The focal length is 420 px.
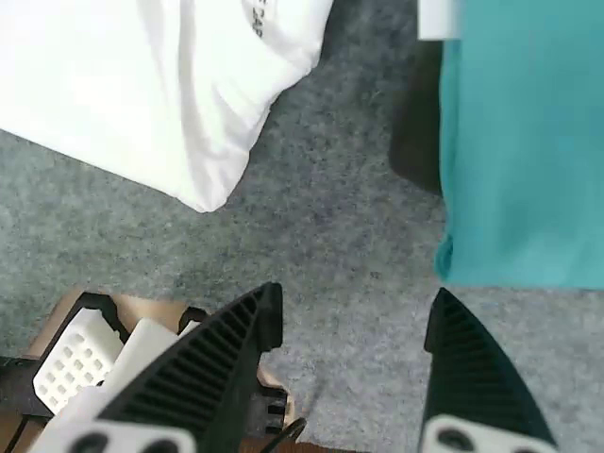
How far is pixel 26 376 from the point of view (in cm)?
23.7

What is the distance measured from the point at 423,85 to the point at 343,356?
0.14 metres

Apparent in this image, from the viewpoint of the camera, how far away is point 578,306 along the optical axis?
0.699 ft

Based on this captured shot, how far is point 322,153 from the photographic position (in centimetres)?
18.0

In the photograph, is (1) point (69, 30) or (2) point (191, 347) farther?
(1) point (69, 30)

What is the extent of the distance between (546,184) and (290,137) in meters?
0.10

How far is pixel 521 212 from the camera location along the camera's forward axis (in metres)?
0.13

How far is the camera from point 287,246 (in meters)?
0.20

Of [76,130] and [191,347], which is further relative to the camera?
[76,130]

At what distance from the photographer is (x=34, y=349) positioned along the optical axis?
23.4 centimetres

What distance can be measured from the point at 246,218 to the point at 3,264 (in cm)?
12.5

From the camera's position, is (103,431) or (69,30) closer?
(103,431)

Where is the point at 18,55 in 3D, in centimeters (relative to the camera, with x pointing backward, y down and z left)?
(-15.6, -6.3, 10.8)

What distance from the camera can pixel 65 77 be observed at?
157 millimetres

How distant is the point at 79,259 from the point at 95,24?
0.11 meters

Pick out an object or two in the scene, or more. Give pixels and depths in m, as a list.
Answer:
- teal shirt [528,160]: 0.129 m
- white shirt [161,86]: 0.148 m
- bare grey carpet [349,209]: 0.192 m

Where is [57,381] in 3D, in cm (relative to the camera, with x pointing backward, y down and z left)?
(-21.9, 8.0, 13.1)

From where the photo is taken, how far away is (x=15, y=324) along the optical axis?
0.23 meters
